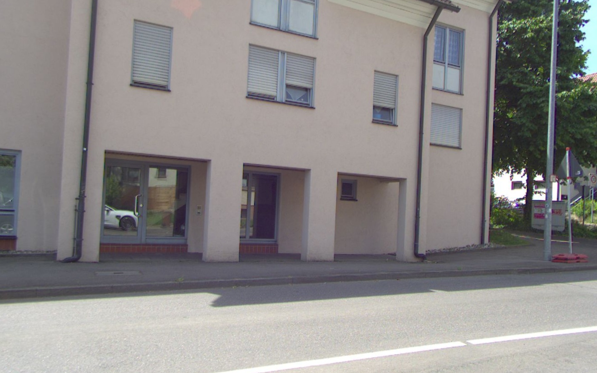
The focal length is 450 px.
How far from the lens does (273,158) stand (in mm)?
10789

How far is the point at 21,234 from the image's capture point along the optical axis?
971 cm

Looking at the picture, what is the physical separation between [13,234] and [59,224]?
205 cm

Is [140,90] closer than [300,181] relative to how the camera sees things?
Yes

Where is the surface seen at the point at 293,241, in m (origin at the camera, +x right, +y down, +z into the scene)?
(-0.17, 1.53, 12.96)

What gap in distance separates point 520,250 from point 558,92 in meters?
6.35

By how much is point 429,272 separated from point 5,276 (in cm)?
759

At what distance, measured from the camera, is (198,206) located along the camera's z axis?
38.2 feet

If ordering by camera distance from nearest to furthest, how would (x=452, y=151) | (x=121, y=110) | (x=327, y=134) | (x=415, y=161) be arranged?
(x=121, y=110), (x=327, y=134), (x=415, y=161), (x=452, y=151)

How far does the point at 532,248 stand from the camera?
15117mm

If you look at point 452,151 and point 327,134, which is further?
point 452,151

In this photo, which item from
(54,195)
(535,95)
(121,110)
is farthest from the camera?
(535,95)

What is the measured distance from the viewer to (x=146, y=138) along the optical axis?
9.36 m

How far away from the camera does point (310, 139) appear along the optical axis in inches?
445

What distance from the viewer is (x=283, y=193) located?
1284cm

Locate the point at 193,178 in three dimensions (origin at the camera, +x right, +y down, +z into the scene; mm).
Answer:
(-2774, -214, 11604)

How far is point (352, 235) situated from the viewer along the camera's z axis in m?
14.0

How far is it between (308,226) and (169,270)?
435cm

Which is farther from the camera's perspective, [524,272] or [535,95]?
[535,95]

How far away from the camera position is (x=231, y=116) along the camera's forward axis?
10.3 m

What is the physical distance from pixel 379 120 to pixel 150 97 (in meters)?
6.08

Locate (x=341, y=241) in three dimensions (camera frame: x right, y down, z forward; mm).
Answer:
(1297, 1601, 13732)

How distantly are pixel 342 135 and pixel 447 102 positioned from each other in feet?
19.6
